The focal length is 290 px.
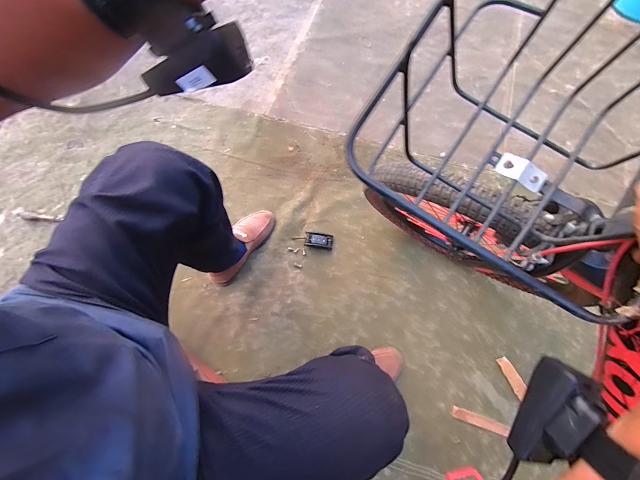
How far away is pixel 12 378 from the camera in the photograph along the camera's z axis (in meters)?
0.171

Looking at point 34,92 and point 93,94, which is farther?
point 93,94

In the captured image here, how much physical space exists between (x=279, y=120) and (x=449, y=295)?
0.824m

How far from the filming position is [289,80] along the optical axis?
3.715 ft

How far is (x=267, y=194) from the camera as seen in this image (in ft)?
3.161

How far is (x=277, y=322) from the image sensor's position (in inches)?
32.13

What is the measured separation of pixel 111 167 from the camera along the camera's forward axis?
42.3cm

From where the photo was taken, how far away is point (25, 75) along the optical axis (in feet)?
0.579

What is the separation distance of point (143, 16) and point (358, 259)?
2.550 ft

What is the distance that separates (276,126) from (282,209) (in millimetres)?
338

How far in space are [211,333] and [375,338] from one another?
17.78 inches

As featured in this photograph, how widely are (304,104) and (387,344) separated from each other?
87.9cm

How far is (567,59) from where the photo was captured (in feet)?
3.699

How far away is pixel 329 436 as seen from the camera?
315 mm

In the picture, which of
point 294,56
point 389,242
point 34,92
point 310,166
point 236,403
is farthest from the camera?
point 294,56

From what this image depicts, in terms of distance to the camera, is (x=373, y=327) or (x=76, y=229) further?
(x=373, y=327)

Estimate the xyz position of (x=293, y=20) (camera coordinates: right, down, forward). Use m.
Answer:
(-0.109, -0.914, 1.225)

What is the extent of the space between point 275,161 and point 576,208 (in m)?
0.845

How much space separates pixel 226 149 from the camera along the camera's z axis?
1.030 meters

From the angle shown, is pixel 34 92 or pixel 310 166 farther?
pixel 310 166

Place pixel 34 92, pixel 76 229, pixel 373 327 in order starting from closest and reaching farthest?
pixel 34 92 < pixel 76 229 < pixel 373 327

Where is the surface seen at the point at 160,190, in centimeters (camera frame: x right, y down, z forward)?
(-23.0, -7.1, 42.3)

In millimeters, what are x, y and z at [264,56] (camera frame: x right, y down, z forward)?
(-218, -722, 1159)
